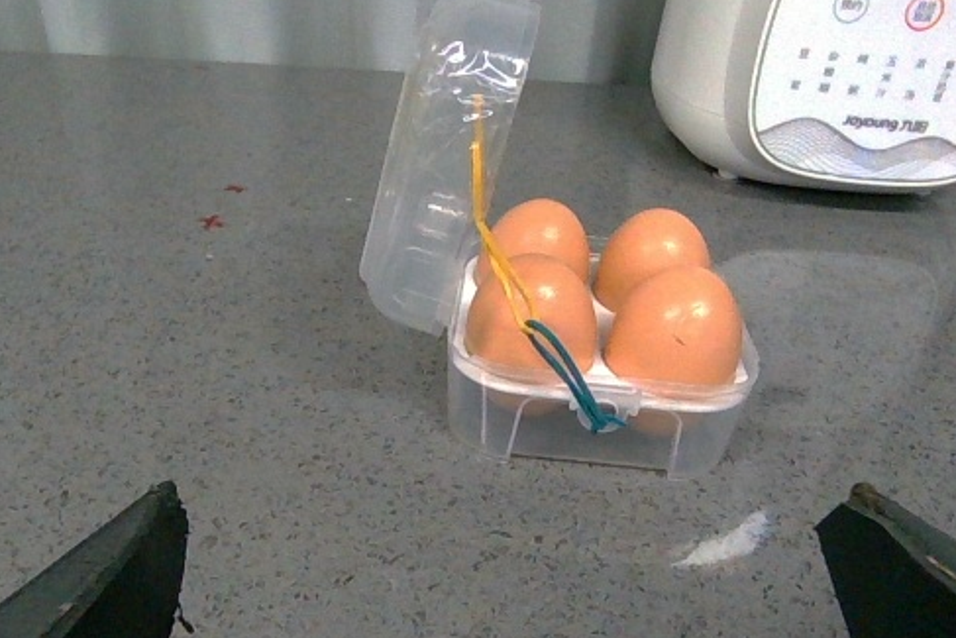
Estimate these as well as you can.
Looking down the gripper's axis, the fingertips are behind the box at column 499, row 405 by 12.8 cm.
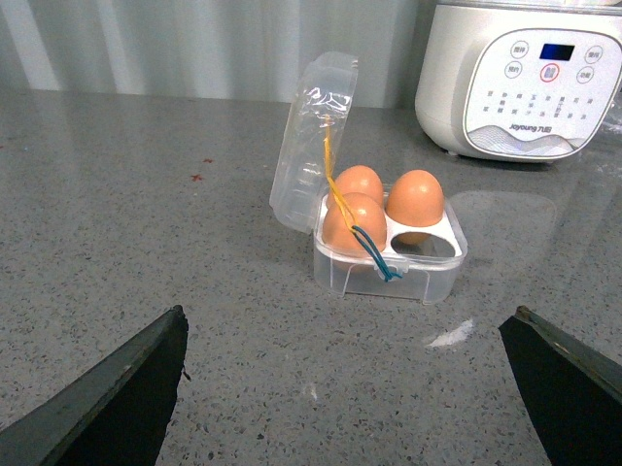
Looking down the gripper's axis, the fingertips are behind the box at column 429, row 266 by 12.0 cm.
